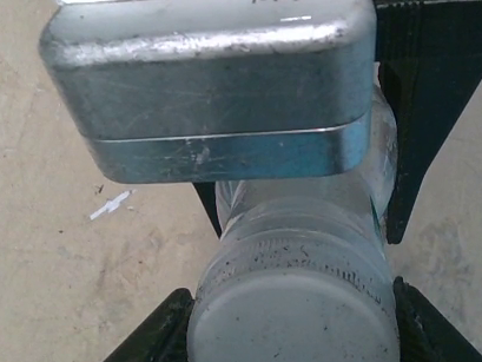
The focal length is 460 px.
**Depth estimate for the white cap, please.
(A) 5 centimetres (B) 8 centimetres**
B

